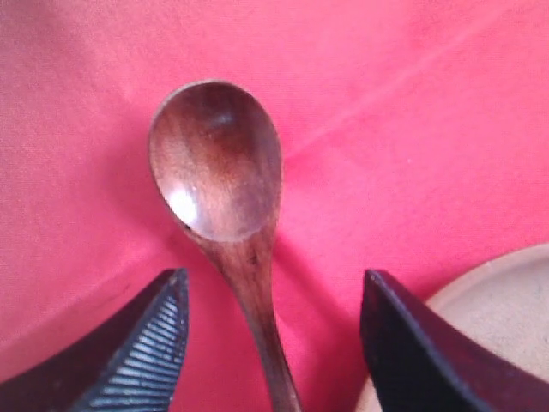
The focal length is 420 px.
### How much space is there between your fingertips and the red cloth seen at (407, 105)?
about 8 cm

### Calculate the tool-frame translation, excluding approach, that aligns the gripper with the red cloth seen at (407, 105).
right: 4 cm; up: 5 cm

